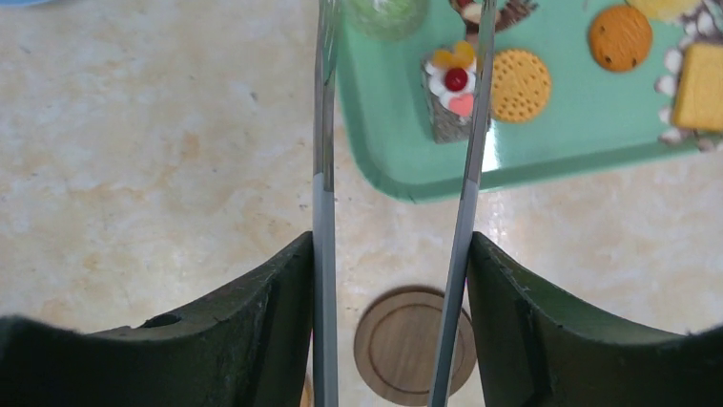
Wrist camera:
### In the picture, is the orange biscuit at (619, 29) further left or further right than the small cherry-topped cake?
right

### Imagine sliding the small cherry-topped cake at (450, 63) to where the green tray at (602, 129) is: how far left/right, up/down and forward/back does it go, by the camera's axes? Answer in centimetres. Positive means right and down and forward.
11.2, 2.9, 5.9

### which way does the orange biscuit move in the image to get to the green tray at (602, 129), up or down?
down

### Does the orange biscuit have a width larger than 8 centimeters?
Nope.

